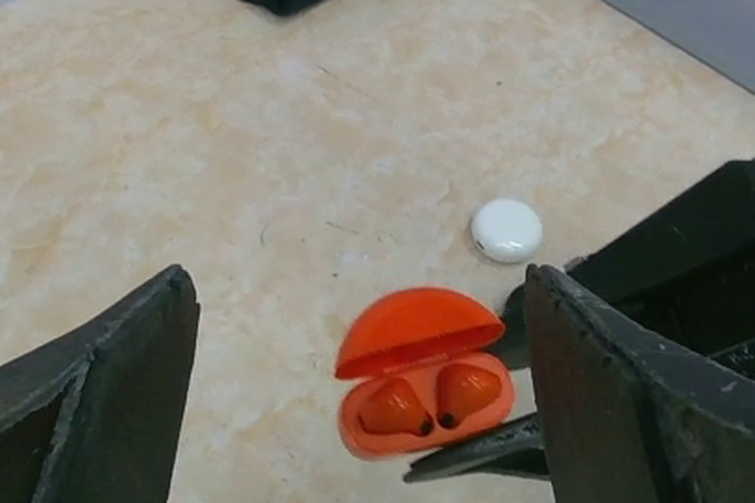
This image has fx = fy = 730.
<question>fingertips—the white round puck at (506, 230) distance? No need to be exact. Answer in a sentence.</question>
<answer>Measured from the fingertips, the white round puck at (506, 230) is 14 in away.</answer>
